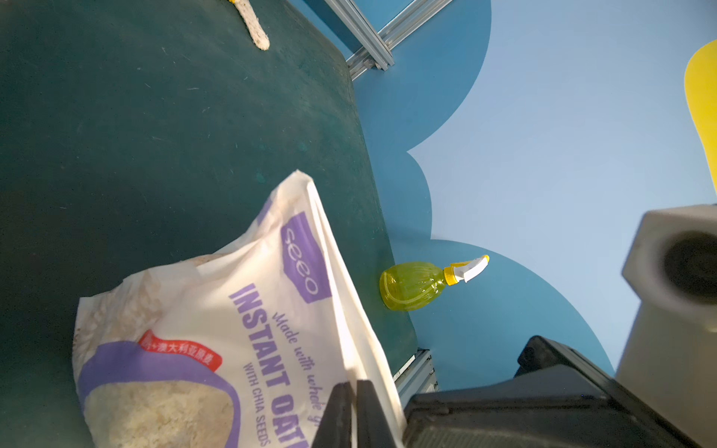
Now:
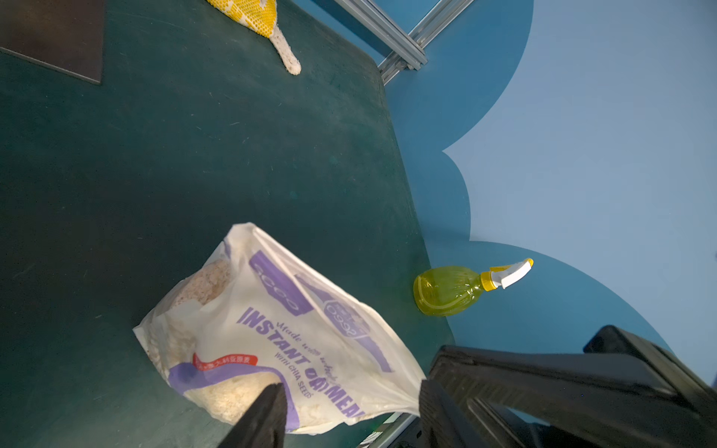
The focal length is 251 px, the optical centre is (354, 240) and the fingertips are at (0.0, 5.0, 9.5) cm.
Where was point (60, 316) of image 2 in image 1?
out of view
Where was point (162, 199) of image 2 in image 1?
[97, 162]
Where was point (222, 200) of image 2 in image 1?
[177, 173]
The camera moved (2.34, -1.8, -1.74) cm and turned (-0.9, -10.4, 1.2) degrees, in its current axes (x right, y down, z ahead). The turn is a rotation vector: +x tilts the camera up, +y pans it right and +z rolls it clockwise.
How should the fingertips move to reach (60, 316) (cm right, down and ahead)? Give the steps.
In image 1: out of view, so can't triangulate
Estimated depth ≈ 18.1 cm
Right of the camera ≈ -21.3 cm
Down from the camera ≈ 5.0 cm
Offset = (right, down, depth) - fingertips = (-21.3, 5.0, 18.1) - (0.0, 5.0, 9.5) = (-21.3, 0.0, 8.6) cm
Between the fingers? no
